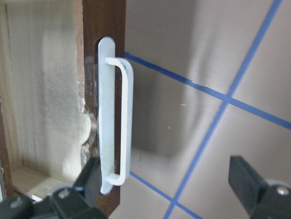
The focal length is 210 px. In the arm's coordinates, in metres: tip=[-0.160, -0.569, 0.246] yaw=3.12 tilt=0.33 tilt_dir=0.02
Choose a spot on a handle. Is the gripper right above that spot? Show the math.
Handle: at (107, 127)
Going straight down, the gripper lands at: (201, 103)
Offset right in the image ~ -0.077 m
Offset up in the image ~ 0.003 m
Image right, in the arm's axes = (cos(yaw), sin(yaw)) = (cos(3.12), sin(3.12)) = (-1.000, 0.022)
Image up, in the arm's axes = (-sin(yaw), cos(yaw)) = (-0.022, -1.000)
Move = offset right * image right + offset up * image up = -0.077 * (-1.000, 0.022) + 0.003 * (-0.022, -1.000) = (0.077, -0.005) m
New position = tip + move = (-0.160, -0.569) + (0.077, -0.005) = (-0.083, -0.574) m
Distance to move = sqrt(0.077**2 + (-0.005)**2) = 0.077 m
Lined up (within 0.02 m)? 0.077 >= 0.02, so no
